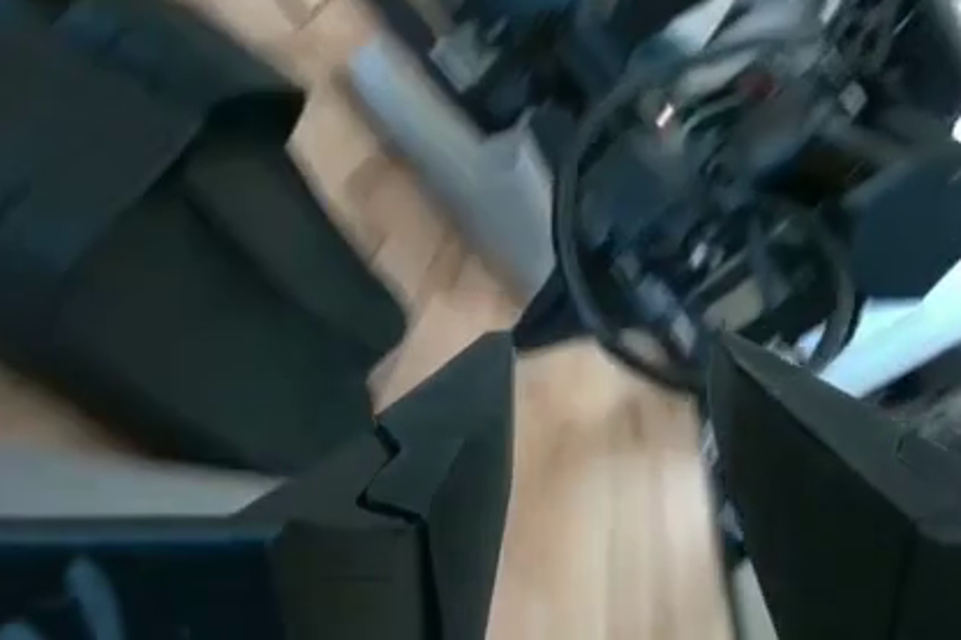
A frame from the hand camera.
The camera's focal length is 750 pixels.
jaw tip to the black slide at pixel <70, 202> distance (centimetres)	18.8
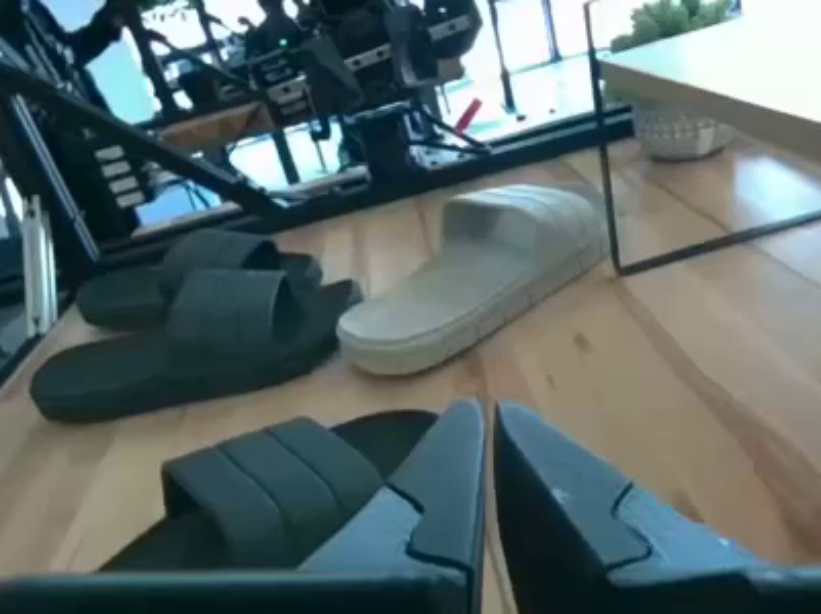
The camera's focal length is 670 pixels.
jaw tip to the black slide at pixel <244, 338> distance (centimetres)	37.0
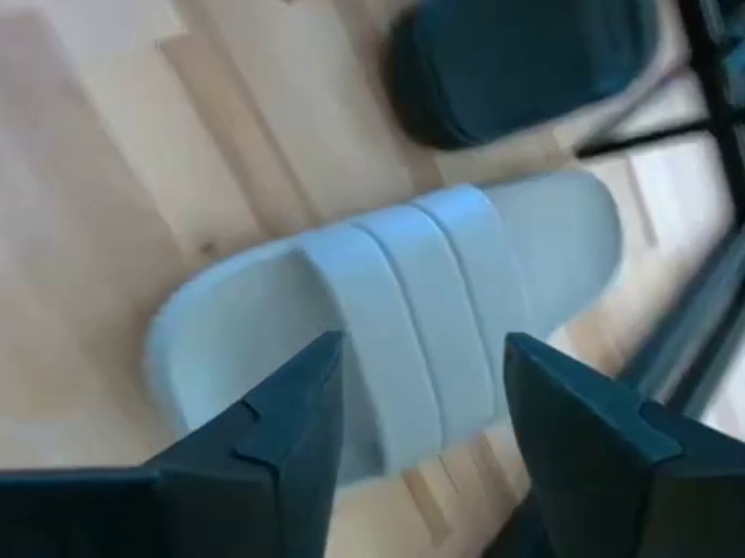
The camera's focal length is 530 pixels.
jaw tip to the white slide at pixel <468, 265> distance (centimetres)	10.6
